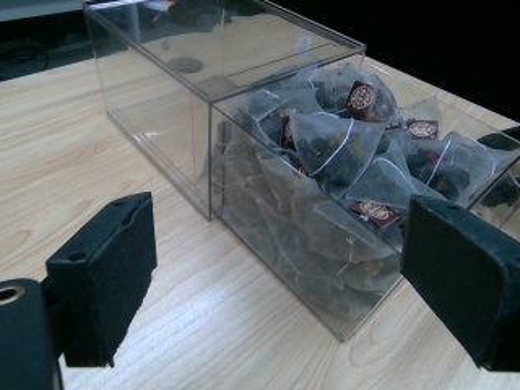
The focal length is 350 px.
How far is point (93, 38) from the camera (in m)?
0.311
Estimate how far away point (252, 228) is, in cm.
25.0
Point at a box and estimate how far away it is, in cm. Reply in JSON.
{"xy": [218, 69], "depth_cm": 43.7}
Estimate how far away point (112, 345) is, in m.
0.074
